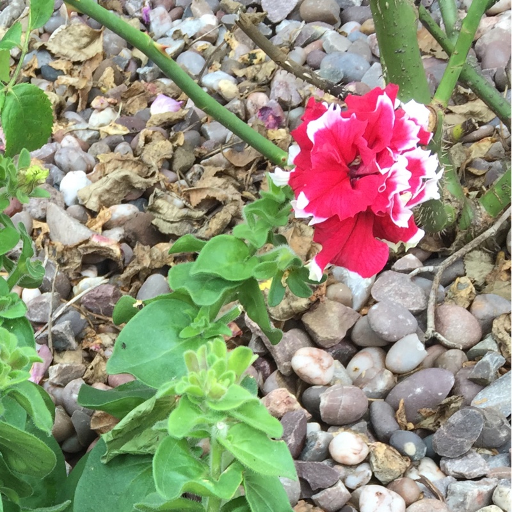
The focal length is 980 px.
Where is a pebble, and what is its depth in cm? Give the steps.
Position in the image: (421, 391)
Edge pixels: (392, 406), (452, 375)
Span in the image = √((452 - 392)² + (406 - 375)²) = 68 px
Actual span ≈ 3.6 cm
Distance from the camera = focal length × actual span / span in the image = 980 × 3.6 / 68 = 51.9 cm
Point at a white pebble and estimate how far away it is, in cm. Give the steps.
Position in the image: (313, 365)
Edge pixels: (294, 354), (332, 376)
Span in the image = √((332 - 294)² + (376 - 354)²) = 44 px
Actual span ≈ 2.4 cm
Distance from the camera = focal length × actual span / span in the image = 980 × 2.4 / 44 = 53.5 cm
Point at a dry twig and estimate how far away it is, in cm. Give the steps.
Position in the image: (285, 59)
Edge pixels: (236, 22), (342, 98)
Span in the image = √((342 - 236)² + (98 - 22)²) = 130 px
Actual span ≈ 7.9 cm
Distance from the camera = focal length × actual span / span in the image = 980 × 7.9 / 130 = 59.6 cm
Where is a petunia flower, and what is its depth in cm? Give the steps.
Position in the image: (361, 178)
Edge pixels: (346, 267), (377, 88)
Span in the image = √((377 - 346)² + (267 - 88)²) = 182 px
Actual span ≈ 7.3 cm
Distance from the camera = focal length × actual span / span in the image = 980 × 7.3 / 182 = 39.3 cm
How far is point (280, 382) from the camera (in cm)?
54.5
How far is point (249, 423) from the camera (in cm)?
35.9
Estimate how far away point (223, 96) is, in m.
0.702
